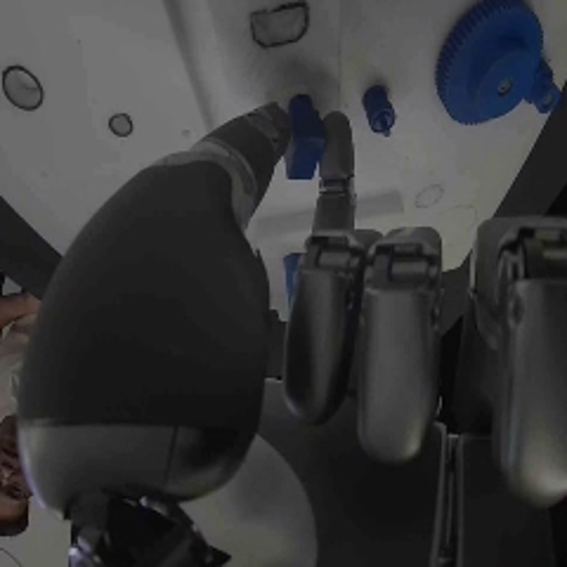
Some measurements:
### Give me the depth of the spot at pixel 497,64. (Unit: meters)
That's 0.109 m.

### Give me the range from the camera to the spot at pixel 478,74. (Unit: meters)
Estimated at 0.116 m.

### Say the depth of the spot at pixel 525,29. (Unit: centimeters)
Approximately 10.2 cm.

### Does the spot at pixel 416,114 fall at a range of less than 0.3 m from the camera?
yes

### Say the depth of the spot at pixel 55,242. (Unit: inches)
Estimated at 8.4 in.

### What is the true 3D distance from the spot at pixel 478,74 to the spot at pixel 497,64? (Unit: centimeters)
Somewhere around 1.0 cm.

